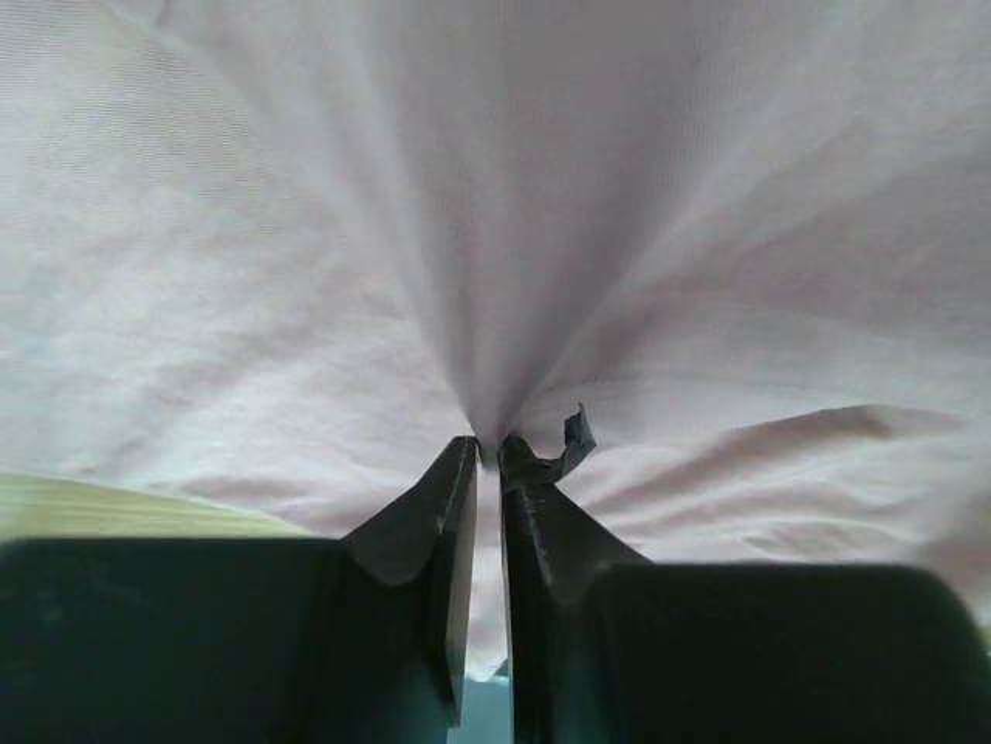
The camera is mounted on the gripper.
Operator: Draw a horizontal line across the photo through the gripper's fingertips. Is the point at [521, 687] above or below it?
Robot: below
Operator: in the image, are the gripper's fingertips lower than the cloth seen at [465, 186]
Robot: yes
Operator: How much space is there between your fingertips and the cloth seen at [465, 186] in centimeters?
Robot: approximately 6.1 centimetres
